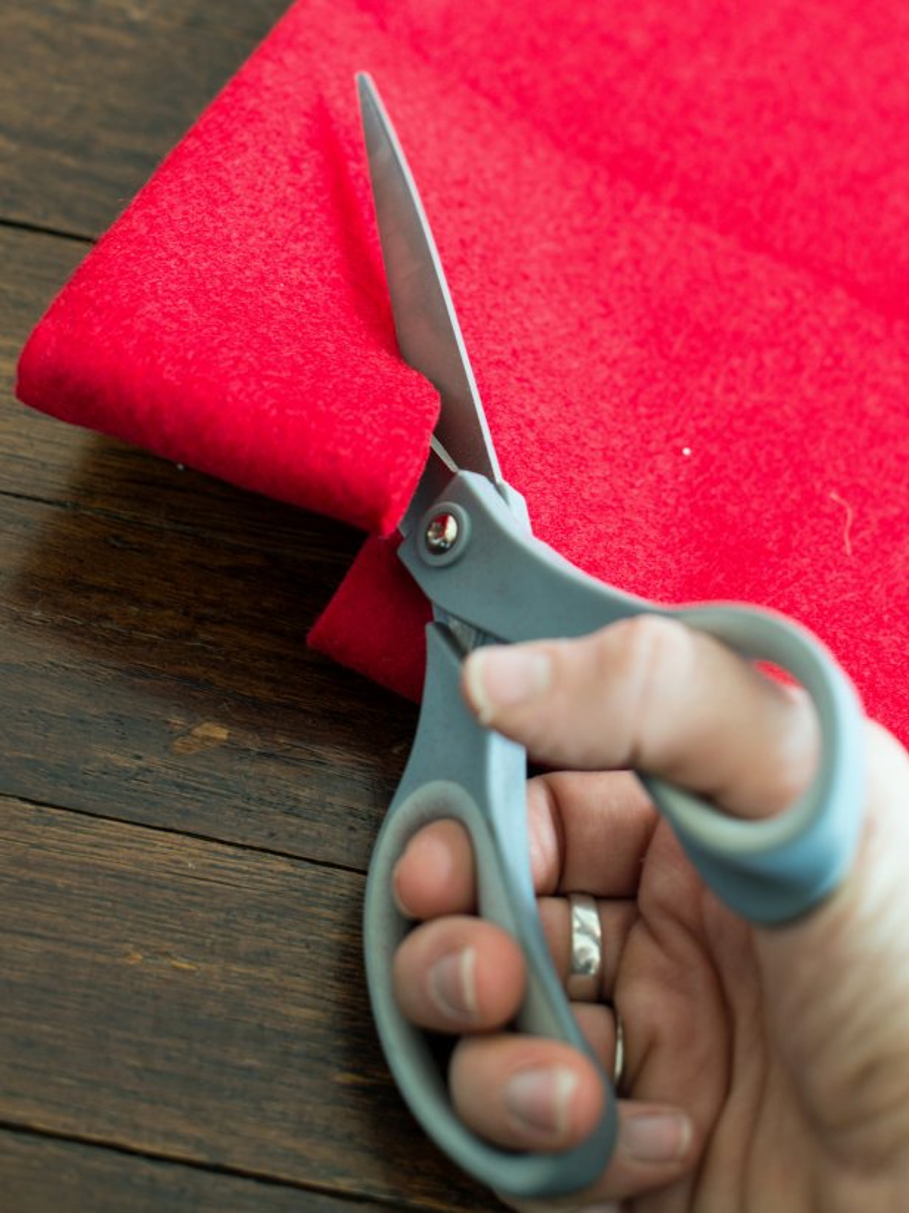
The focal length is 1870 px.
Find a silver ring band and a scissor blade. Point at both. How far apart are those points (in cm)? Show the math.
Silver ring band: pixel (585, 949), depth: about 33.1 cm
Scissor blade: pixel (422, 294), depth: about 35.8 cm
Offset across the image: about 12.4 cm
Depth offset = 35.8 - 33.1 = 2.7 cm
Total distance = sqrt(offset across the image^2 + depth offset^2) = sqrt(12.4^2 + 2.7^2) = 12.7 cm
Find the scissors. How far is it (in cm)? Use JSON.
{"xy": [490, 765], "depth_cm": 31.1}
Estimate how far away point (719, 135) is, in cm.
42.4
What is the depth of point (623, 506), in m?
0.370
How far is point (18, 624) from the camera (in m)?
0.359
